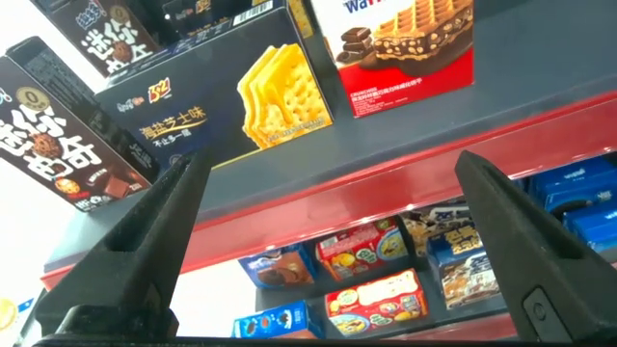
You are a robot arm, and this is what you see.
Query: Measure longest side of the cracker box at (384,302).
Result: 150 millimetres
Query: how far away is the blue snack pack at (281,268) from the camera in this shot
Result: 613 millimetres
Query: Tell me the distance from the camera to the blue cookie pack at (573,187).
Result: 459 millimetres
